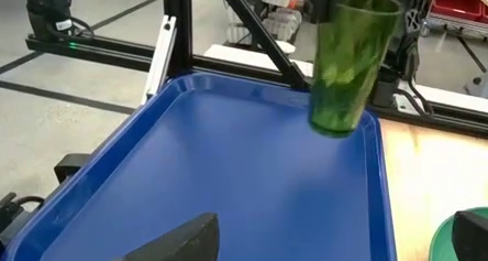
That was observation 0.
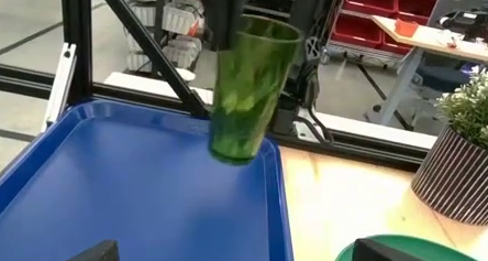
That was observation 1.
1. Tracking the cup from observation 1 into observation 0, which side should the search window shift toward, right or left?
right
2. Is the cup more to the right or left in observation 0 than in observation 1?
right
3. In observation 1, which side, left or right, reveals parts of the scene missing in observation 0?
right
